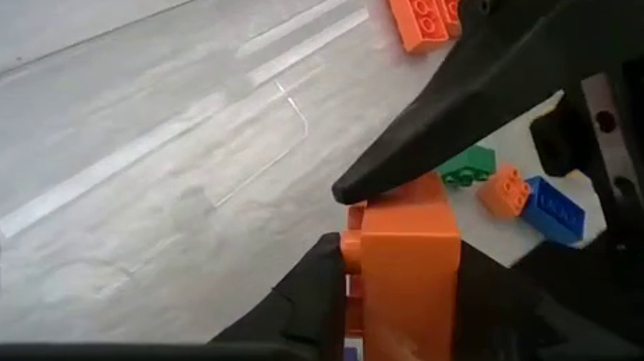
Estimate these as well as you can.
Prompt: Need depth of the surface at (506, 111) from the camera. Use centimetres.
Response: 10.1 centimetres

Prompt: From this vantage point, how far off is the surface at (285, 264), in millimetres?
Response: 275 millimetres

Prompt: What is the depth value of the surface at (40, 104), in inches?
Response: 9.3 inches

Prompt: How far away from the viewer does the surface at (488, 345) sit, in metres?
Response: 0.071 metres

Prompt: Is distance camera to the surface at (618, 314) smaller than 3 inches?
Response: Nope

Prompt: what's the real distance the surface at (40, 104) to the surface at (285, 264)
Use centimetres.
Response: 15.8 centimetres

